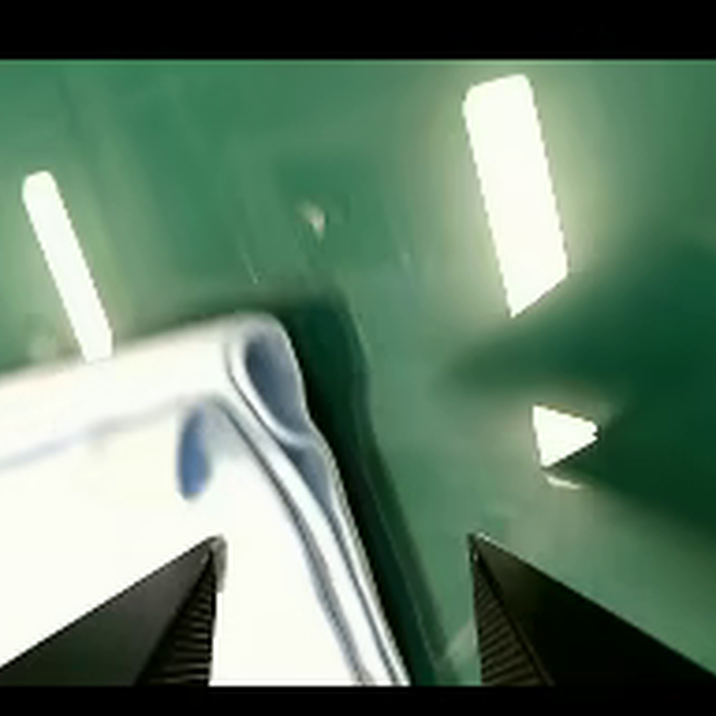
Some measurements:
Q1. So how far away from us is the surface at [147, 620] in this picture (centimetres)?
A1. It's about 12.4 centimetres away.

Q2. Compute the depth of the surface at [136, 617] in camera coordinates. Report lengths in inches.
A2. Somewhere near 4.9 inches.

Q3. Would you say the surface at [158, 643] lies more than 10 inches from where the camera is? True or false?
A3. false

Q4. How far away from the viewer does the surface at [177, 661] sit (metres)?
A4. Its depth is about 0.134 metres.

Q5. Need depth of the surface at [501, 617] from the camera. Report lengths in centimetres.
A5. The camera is 14.4 centimetres from the surface at [501, 617].

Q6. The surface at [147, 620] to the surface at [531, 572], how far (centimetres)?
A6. Looks like 6.4 centimetres.

